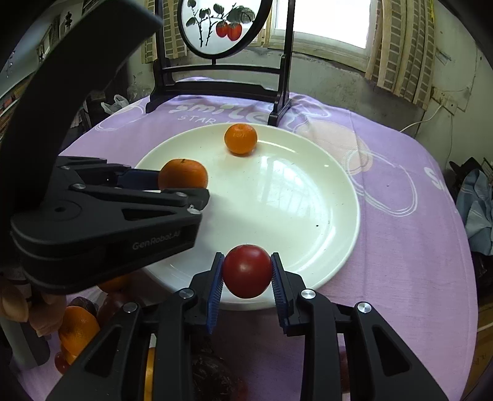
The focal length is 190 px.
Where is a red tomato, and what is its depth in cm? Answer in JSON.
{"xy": [247, 270], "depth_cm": 9.7}
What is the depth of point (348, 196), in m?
0.190
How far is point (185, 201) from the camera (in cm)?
10.2
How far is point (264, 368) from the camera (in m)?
0.109
